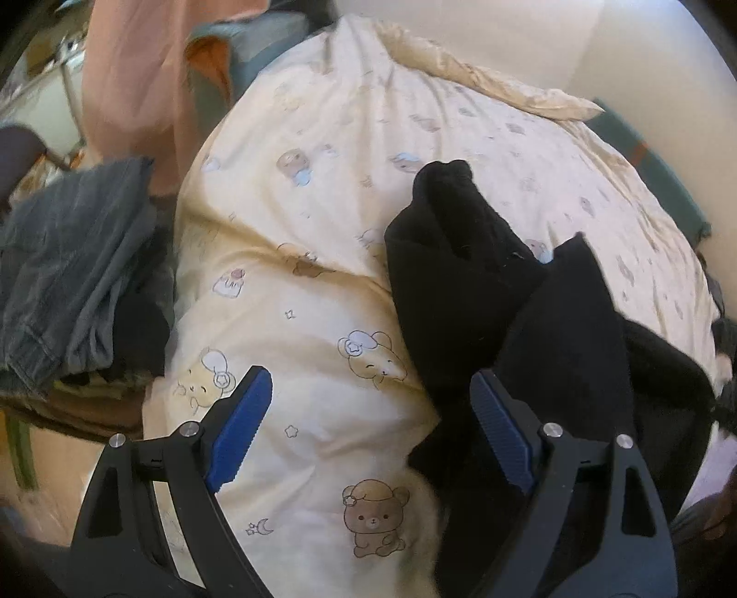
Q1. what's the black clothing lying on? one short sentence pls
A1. The black clothing is lying on the cream bedding with the cartoon print.

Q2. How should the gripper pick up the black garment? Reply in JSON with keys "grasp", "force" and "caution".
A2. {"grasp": "pinch a raised fold of the fabric", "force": "light to moderate", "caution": "avoid catching the bedding underneath"}

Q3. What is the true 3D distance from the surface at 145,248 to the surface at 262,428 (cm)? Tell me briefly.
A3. Roughly 21.2 centimeters.

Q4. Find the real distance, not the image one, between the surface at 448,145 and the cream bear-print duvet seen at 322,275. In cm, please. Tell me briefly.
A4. Close to 37.3 centimeters.

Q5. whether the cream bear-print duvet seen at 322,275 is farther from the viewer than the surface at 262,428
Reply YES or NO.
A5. YES

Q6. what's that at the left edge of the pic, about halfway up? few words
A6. folded grey-blue denim-like clothing

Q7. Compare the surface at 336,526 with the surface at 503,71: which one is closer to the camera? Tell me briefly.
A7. The surface at 336,526 is closer.

